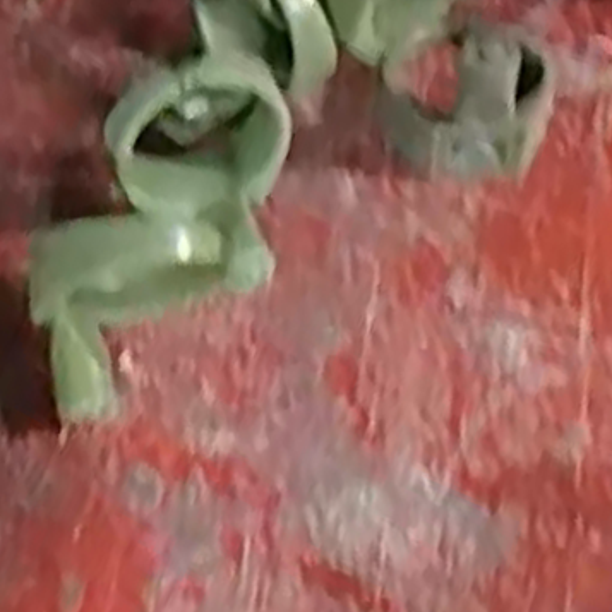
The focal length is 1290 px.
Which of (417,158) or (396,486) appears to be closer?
(396,486)

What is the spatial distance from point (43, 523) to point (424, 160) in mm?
78

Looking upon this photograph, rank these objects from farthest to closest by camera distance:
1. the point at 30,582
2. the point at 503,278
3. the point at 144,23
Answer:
1. the point at 144,23
2. the point at 503,278
3. the point at 30,582

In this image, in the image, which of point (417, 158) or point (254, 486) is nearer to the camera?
point (254, 486)

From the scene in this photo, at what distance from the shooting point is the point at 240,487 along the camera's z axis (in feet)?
0.58

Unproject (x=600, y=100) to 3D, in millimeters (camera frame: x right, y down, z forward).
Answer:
(47, -33, 206)

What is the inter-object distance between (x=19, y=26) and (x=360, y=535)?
0.339 feet

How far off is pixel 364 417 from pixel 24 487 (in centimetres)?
4.8

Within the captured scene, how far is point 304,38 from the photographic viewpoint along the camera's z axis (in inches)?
7.57

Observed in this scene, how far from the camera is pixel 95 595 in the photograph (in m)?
0.17

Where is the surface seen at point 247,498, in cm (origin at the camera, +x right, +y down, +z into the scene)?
(-0.8, 2.6, 17.8)

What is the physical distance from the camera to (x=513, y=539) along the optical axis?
175 millimetres

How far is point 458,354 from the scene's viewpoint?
188 mm

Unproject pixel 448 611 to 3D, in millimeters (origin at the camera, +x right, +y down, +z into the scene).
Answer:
(18, 39, 172)

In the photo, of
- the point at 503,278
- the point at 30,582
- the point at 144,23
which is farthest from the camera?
the point at 144,23

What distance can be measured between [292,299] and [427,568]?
43mm

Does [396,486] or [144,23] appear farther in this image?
[144,23]

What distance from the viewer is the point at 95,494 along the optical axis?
178 mm

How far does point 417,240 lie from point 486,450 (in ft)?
0.11

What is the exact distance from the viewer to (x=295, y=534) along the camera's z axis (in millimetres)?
175

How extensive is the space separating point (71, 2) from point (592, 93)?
0.09 m

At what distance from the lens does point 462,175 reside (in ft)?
0.65

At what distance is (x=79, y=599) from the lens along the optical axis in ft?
0.56
